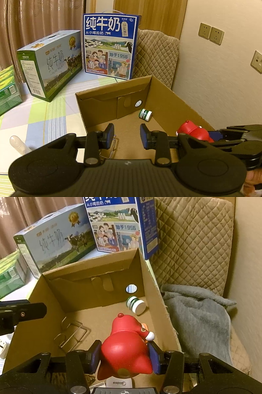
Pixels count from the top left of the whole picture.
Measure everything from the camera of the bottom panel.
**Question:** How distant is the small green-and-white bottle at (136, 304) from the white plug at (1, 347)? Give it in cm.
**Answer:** Around 37.8 cm.

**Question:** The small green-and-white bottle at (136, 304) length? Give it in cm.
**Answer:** Around 4.5 cm.

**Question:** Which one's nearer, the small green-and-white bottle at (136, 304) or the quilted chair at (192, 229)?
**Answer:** The small green-and-white bottle.

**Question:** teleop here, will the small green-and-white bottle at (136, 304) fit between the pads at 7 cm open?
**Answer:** Yes.

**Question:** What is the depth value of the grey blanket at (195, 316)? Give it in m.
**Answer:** Around 0.575 m.

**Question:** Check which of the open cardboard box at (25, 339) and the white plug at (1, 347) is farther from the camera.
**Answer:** The white plug.

